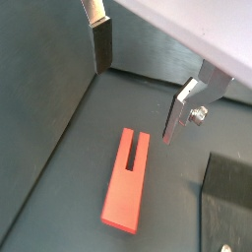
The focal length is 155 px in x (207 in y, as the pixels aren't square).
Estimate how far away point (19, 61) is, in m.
0.207
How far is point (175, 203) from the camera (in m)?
0.193
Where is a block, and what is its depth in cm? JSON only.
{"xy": [127, 178], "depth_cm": 19.3}
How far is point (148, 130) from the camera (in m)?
0.249
